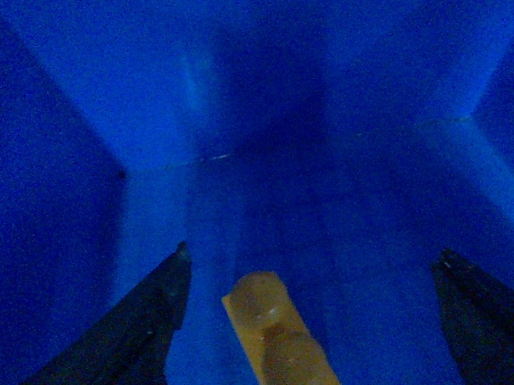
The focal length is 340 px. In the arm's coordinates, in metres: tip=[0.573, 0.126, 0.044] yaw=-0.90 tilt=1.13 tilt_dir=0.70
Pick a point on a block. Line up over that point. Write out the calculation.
Block: at (276, 335)
Spot straight below the gripper: (311, 322)
Error right in the picture ≈ -0.016 m
Error up in the picture ≈ -0.007 m
Picture right, in the arm's axes = (cos(yaw), sin(yaw)) = (cos(-0.90), sin(-0.90)) = (0.622, -0.783)
Picture up, in the arm's axes = (-sin(yaw), cos(yaw)) = (0.783, 0.622)
Move = error right × picture right + error up × picture up = -0.016 × (0.622, -0.783) + (-0.007) × (0.783, 0.622) = (-0.015, 0.008) m
Goal = tip + move = (0.573, 0.126) + (-0.015, 0.008) = (0.558, 0.134) m
Length of the move = √((-0.015)² + 0.008²) = 0.017 m
Lined up to begin with (within 0.02 m)? 0.017 < 0.02, so yes
